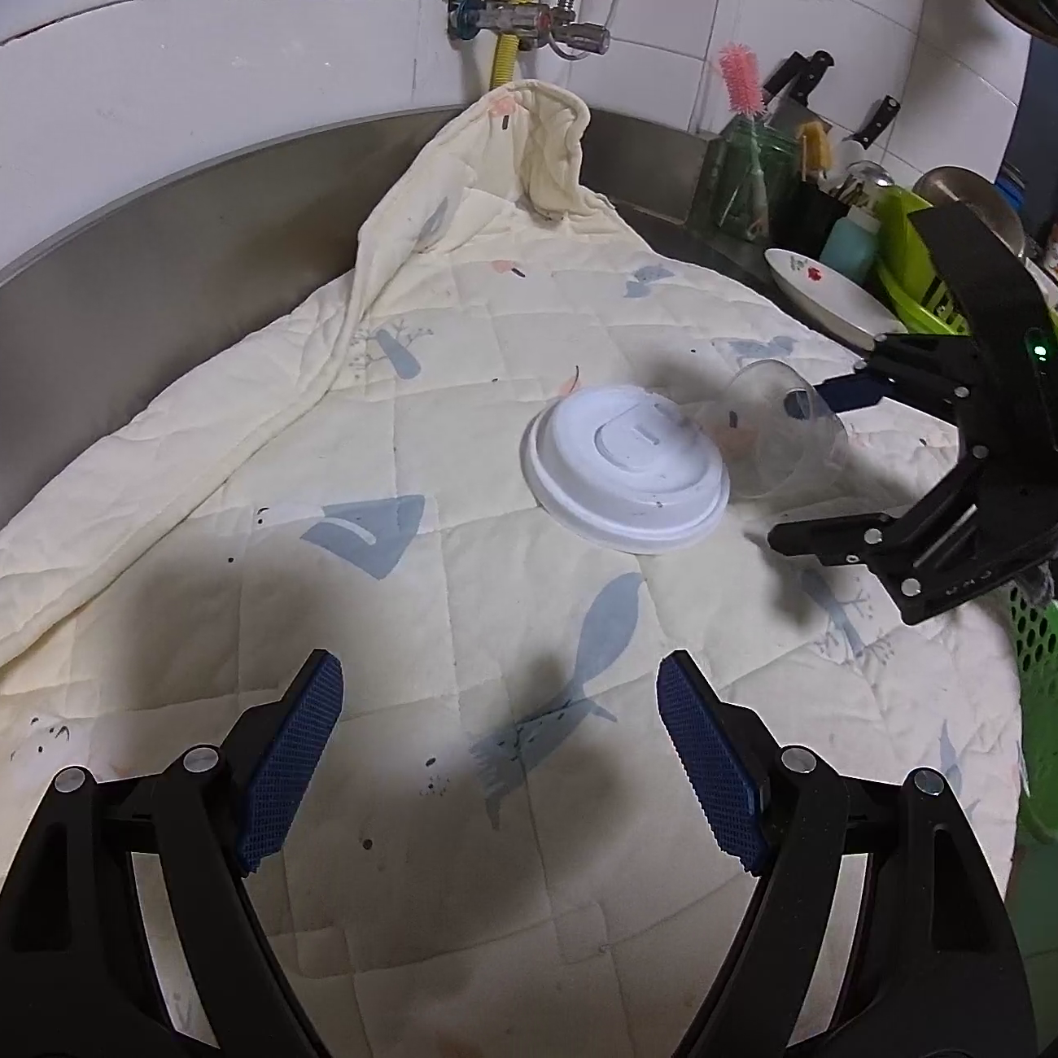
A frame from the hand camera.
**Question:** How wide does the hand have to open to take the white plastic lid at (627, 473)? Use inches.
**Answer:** 3 in

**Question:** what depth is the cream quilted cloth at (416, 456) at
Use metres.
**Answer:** 0.21 m

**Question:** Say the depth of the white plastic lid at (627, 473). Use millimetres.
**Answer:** 195 mm

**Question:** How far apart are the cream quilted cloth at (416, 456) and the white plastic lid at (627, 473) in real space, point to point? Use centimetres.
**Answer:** 9 cm

